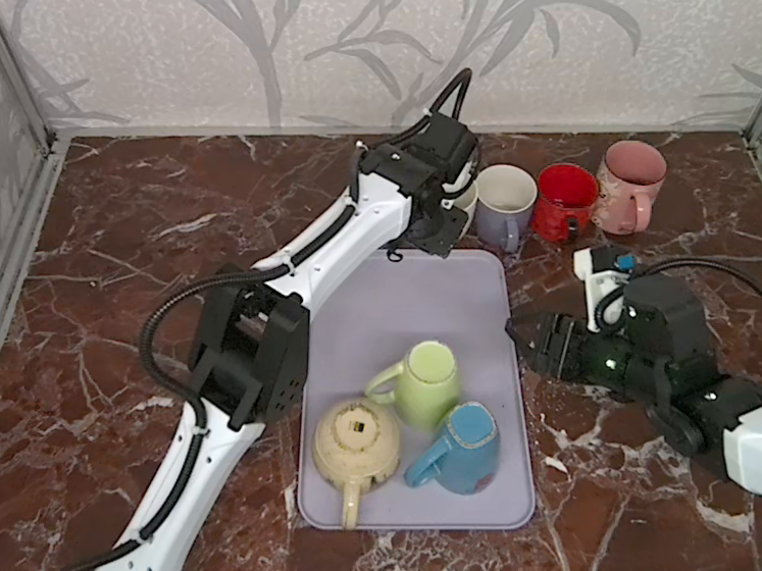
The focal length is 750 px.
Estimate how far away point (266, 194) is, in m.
1.176
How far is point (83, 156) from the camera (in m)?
1.217
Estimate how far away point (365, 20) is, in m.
1.123
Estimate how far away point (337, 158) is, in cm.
121.8
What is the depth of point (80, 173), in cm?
118.6
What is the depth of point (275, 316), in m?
0.619
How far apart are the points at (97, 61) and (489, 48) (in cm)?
60.9
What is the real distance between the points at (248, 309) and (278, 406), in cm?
9.0
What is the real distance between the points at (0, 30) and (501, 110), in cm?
78.4
